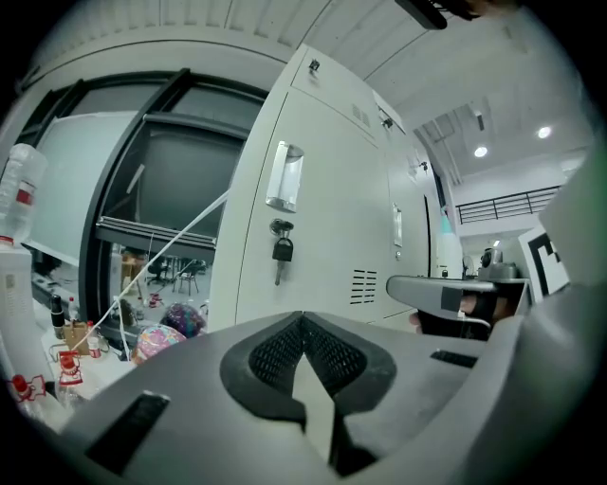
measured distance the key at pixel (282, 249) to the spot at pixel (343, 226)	116 mm.
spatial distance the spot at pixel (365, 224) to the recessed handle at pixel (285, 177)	166 mm.
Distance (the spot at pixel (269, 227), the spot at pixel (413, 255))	402 mm.
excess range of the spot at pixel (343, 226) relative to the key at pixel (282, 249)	66 mm.
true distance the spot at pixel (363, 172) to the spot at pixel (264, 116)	215 mm.
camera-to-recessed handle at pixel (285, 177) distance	186 mm.
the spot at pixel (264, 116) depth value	177 mm.
